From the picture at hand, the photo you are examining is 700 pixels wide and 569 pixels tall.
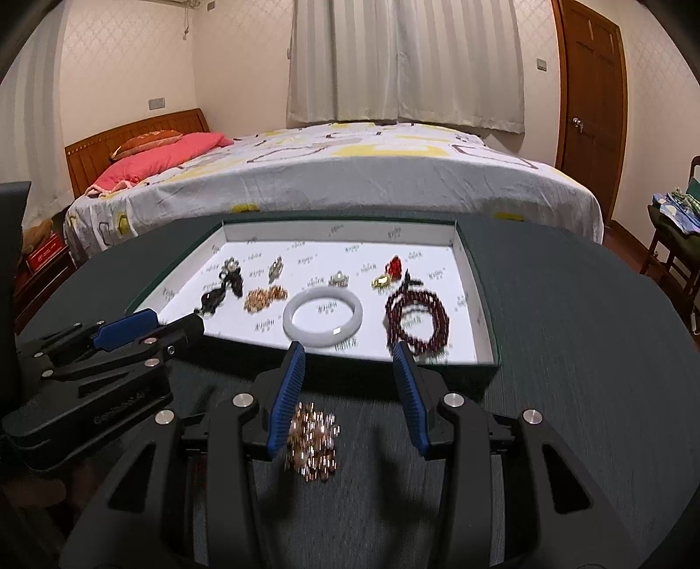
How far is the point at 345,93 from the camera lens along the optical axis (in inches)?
58.20

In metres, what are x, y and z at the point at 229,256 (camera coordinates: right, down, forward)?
(-0.163, -0.036, 0.340)

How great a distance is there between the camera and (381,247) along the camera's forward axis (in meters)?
0.326

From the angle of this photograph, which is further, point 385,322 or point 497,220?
point 497,220

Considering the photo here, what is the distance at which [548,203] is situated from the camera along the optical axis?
431 millimetres

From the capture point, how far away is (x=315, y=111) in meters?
1.607

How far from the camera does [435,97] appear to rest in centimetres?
137.9

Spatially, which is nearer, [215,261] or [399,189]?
[215,261]

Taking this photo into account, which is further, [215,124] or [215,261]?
[215,124]

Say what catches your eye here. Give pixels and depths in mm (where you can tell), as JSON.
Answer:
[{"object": "dark red bead string", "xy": [417, 319]}, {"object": "sparkly brooch", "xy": [313, 442], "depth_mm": 132}, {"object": "gold chain", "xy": [264, 298]}, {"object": "shallow white-lined tray", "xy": [470, 285], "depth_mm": 234}, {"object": "white bangle", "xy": [322, 317]}]

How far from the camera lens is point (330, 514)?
0.106 metres

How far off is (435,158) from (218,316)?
45.7 centimetres

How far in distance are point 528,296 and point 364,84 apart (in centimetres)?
177.0

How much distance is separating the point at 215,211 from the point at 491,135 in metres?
1.810

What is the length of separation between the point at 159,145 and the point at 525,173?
63.73 inches

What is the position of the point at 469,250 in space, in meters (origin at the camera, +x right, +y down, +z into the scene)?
(0.118, -0.031, 0.246)

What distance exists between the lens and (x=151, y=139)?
3.316ft

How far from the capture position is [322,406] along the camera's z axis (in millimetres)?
166
